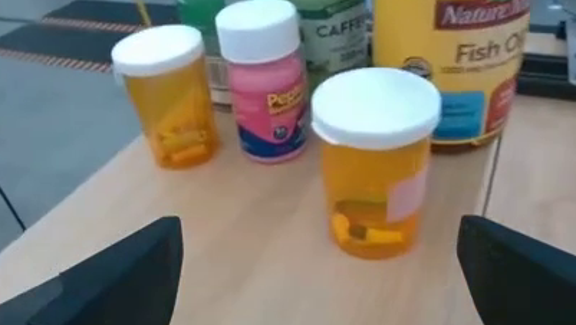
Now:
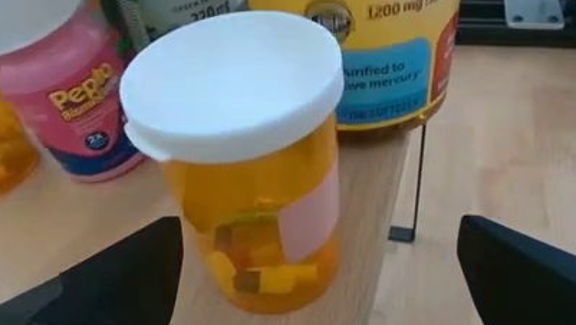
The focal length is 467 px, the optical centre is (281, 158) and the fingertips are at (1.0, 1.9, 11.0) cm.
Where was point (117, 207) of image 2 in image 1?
[280, 183]
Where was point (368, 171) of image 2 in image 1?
[439, 174]
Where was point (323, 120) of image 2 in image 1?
[426, 135]
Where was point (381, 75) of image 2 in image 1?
[450, 110]
